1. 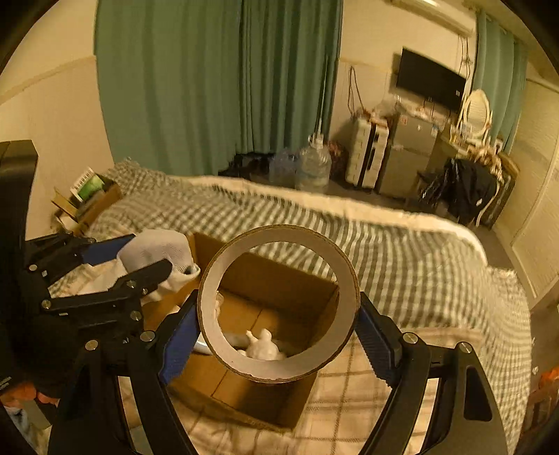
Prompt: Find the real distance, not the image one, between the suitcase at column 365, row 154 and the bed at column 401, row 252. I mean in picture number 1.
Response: The distance is about 151.0 cm.

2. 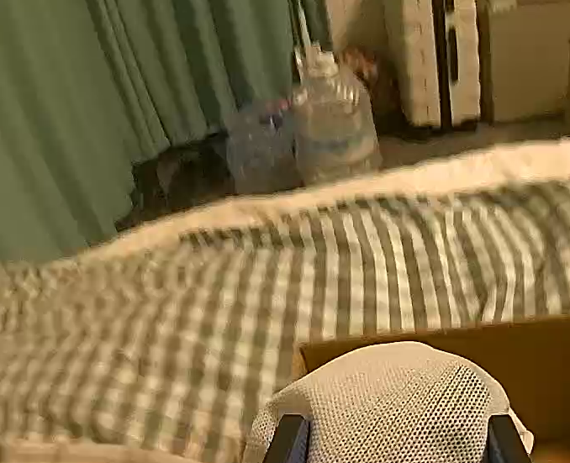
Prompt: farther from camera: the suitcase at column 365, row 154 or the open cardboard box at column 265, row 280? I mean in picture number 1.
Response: The farther one is the suitcase.

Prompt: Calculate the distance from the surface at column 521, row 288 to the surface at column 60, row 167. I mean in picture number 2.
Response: It's about 145.1 cm.

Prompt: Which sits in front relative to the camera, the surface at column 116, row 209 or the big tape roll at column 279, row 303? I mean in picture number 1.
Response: the big tape roll at column 279, row 303

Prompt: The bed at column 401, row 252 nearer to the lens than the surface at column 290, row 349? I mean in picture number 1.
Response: No

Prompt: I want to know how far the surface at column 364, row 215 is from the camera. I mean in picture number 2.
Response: I'd say 45.8 cm.

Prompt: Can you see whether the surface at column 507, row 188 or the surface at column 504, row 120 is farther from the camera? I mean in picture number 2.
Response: The surface at column 504, row 120, by depth.

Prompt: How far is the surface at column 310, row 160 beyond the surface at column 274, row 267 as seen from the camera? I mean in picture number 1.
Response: Around 125.7 cm deeper.

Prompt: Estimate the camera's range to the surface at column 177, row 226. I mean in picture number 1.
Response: About 37.5 cm.

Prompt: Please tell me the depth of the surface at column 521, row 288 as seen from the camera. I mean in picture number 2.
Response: 35.2 cm, roughly.

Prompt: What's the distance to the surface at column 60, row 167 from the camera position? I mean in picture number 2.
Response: 148.5 cm from the camera.

